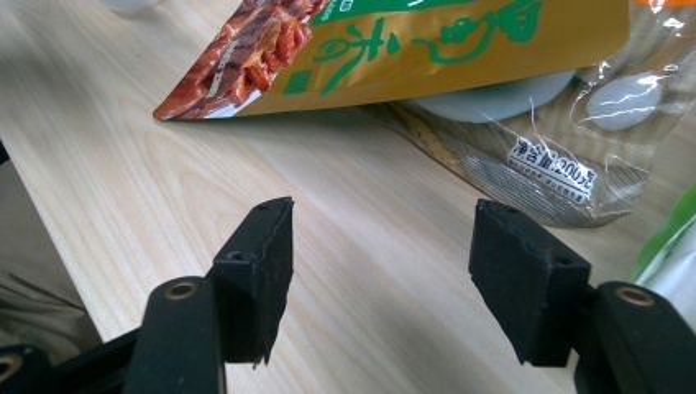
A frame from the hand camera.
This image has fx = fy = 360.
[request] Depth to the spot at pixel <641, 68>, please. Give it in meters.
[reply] 0.144 m
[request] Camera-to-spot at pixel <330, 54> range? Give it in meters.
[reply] 0.168 m
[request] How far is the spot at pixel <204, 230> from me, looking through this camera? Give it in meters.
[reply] 0.176 m
